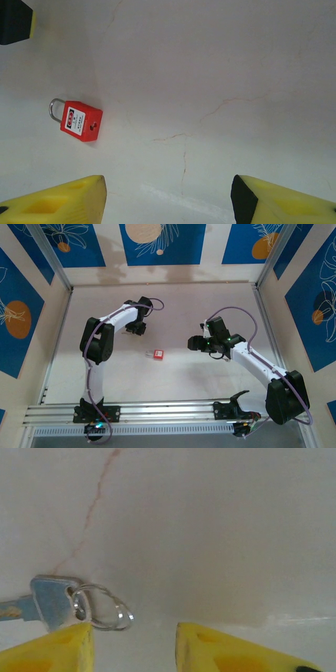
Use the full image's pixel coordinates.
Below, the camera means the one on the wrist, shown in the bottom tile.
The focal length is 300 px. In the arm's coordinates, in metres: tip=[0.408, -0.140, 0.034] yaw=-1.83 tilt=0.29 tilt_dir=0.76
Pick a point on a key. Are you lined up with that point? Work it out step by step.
Key: pixel (40, 603)
Where the gripper would land: (143, 615)
Gap right in the image ~ -0.040 m
Gap up in the image ~ -0.001 m
Image right, in the arm's axes = (cos(yaw), sin(yaw)) = (cos(-1.83), sin(-1.83)) = (-0.256, -0.967)
Image up, in the arm's axes = (-sin(yaw), cos(yaw)) = (0.967, -0.256)
Move = gap right * image right + gap up * image up = -0.040 * (-0.256, -0.967) + (-0.001) * (0.967, -0.256) = (0.009, 0.039) m
New position = tip + move = (0.408, -0.140) + (0.009, 0.039) = (0.417, -0.101) m
Distance to move = sqrt(0.009**2 + 0.039**2) = 0.040 m
Lined up (within 0.02 m)? 0.040 >= 0.02, so no
